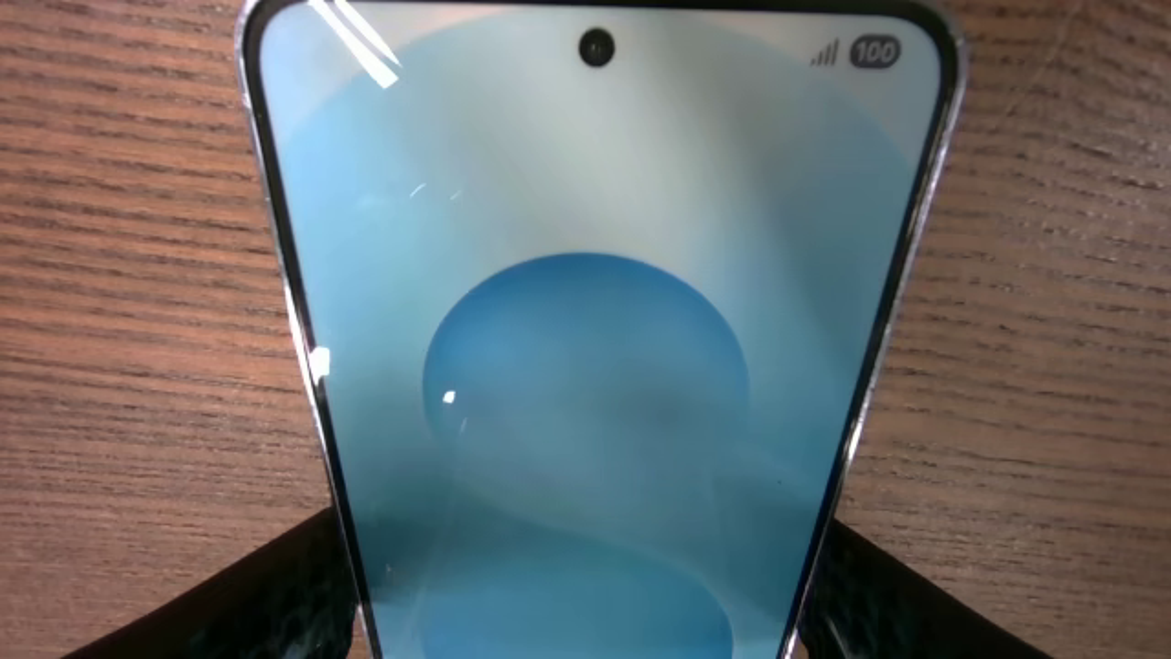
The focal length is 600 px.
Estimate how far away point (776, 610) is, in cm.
8.8
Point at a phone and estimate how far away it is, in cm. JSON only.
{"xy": [599, 191], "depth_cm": 6.2}
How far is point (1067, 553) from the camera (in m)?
0.095
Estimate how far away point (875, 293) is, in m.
0.067
